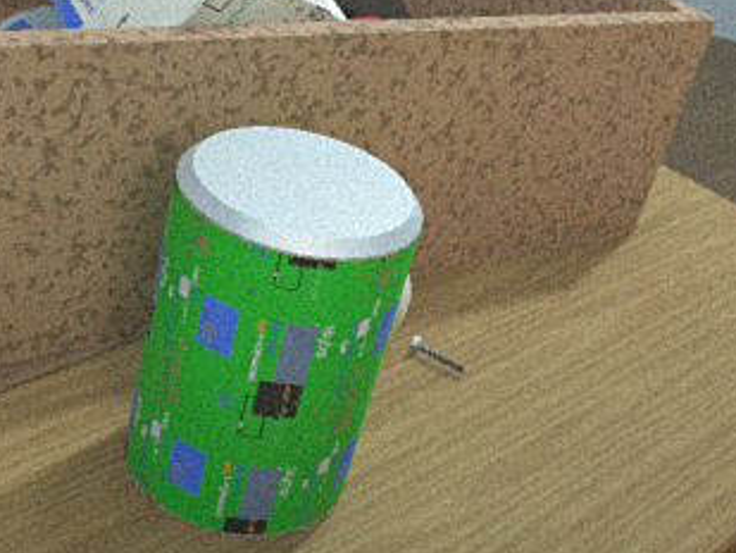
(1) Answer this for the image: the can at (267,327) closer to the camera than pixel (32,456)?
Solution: yes
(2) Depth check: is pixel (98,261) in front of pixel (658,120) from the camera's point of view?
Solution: yes
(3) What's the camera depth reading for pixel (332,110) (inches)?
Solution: about 18.0 inches
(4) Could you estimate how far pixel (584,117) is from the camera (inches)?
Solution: about 22.0 inches
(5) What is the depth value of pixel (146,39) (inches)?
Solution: about 15.4 inches
